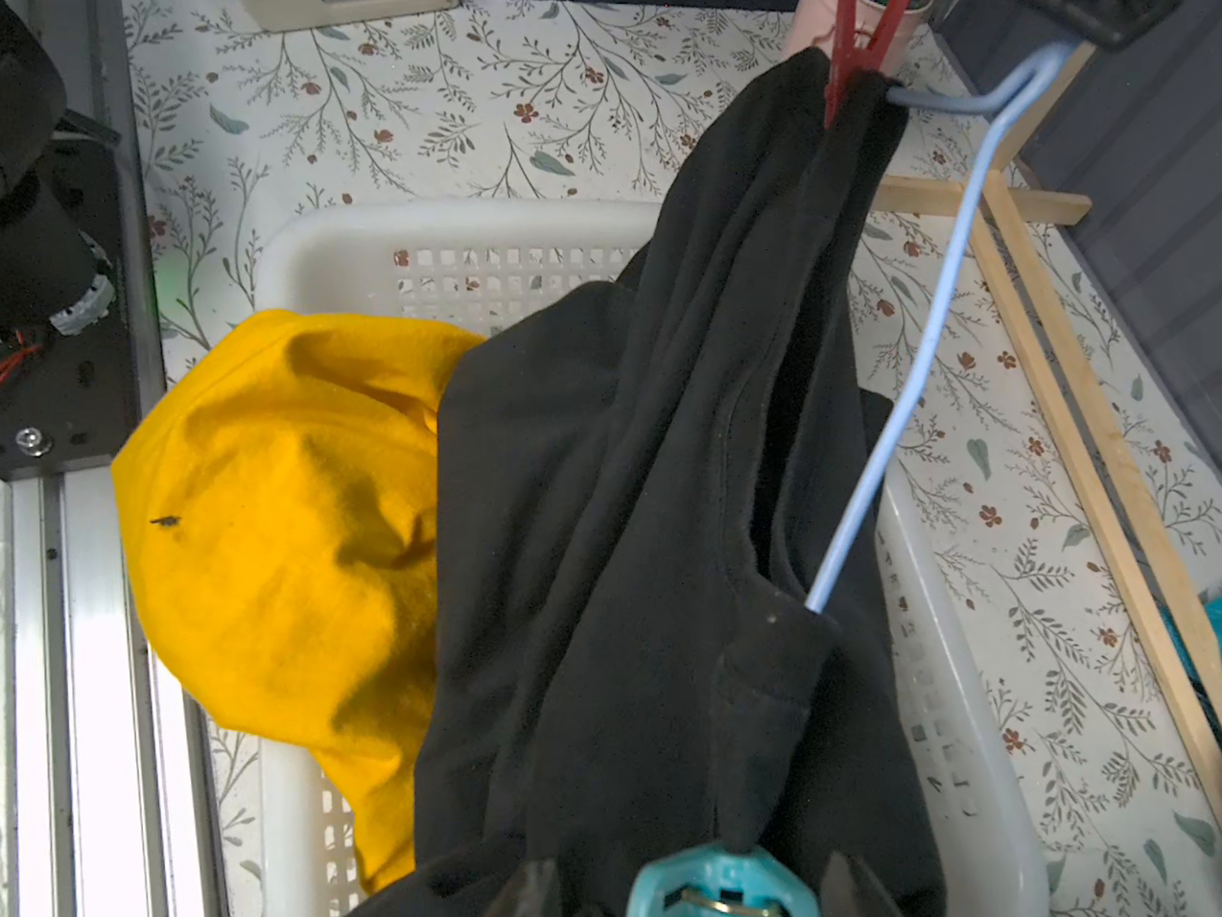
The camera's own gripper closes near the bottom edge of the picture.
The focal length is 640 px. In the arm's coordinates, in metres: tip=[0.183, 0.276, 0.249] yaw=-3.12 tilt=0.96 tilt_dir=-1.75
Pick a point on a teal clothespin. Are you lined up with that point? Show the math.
Teal clothespin: at (718, 905)
Spot straight below the gripper: (661, 893)
Offset right in the picture ≈ 0.011 m
Offset up in the picture ≈ -0.002 m
Picture right, in the arm's axes = (cos(yaw), sin(yaw)) = (cos(-3.12), sin(-3.12)) = (-1.000, -0.022)
Picture up, in the arm's axes = (-sin(yaw), cos(yaw)) = (0.022, -1.000)
Move = offset right × picture right + offset up × picture up = 0.011 × (-1.000, -0.022) + (-0.002) × (0.022, -1.000) = (-0.011, 0.002) m
Target = tip + move = (0.183, 0.276) + (-0.011, 0.002) = (0.172, 0.278) m
Distance to move = √((-0.011)² + 0.002²) = 0.011 m
Lined up (within 0.02 m)? 0.011 < 0.02, so yes
